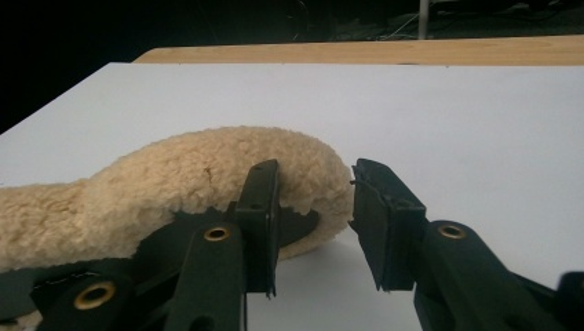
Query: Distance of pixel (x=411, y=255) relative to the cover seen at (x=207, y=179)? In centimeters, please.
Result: 6.6
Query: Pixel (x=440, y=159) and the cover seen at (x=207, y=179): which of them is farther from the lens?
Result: pixel (x=440, y=159)
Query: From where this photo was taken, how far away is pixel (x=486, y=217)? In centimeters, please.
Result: 19.6
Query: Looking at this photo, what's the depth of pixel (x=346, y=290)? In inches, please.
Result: 7.2
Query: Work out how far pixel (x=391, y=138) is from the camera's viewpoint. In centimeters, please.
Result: 26.7
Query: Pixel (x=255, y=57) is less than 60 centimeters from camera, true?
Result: yep
